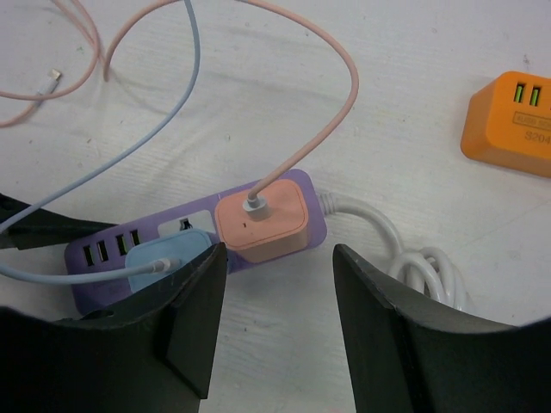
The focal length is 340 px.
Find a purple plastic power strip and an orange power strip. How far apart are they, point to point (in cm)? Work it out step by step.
Purple plastic power strip: pixel (100, 249), depth ≈ 20.2 cm
Orange power strip: pixel (508, 124), depth ≈ 19.8 cm
Difference across the image ≈ 25.4 cm
Depth difference = 20.2 - 19.8 = 0.4 cm
Total distance = √(difference across the image² + depth difference²) = √(25.4² + 0.4²) = 25.4 cm
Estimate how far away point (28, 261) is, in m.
0.235
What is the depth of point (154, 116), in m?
0.240
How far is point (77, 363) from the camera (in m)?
0.048
